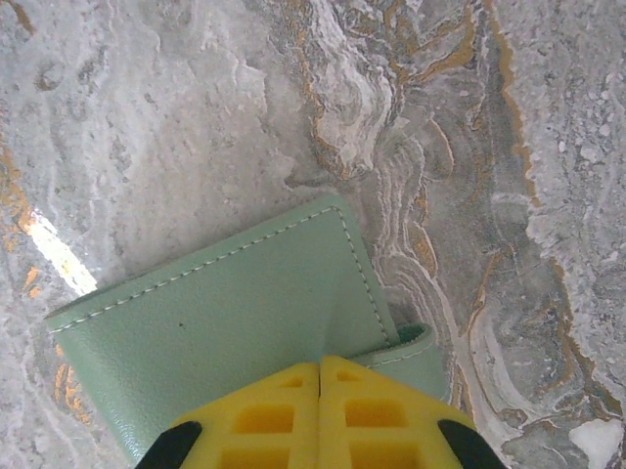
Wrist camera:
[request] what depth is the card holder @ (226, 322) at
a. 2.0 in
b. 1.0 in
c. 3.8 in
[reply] c.
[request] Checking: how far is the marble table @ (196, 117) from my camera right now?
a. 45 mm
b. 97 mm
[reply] b.
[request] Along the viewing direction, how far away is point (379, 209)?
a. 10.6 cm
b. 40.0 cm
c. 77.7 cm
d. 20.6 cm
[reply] a.
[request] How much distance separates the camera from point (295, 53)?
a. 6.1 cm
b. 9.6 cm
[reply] b.
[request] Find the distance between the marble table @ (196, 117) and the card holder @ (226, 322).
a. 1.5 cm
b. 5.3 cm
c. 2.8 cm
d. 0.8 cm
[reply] b.
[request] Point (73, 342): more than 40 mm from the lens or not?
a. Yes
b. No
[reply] a.
